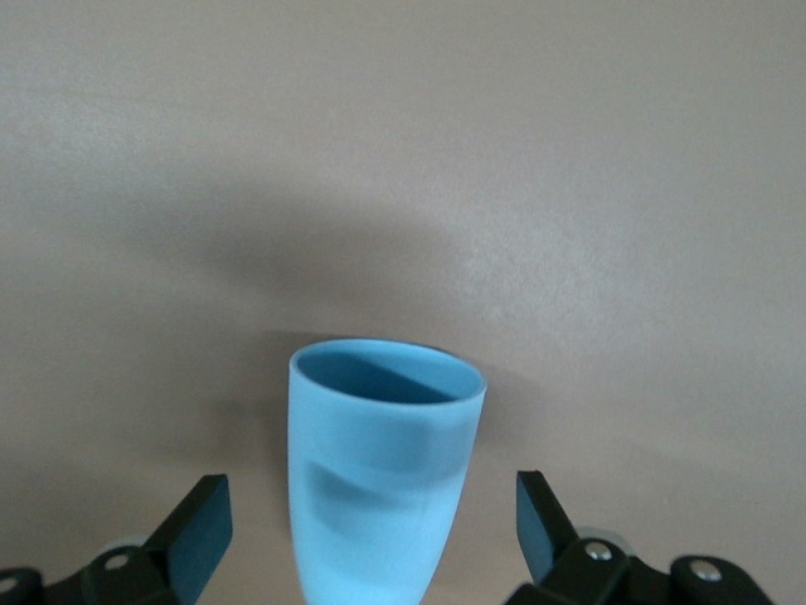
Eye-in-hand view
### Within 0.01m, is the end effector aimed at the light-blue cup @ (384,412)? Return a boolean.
false

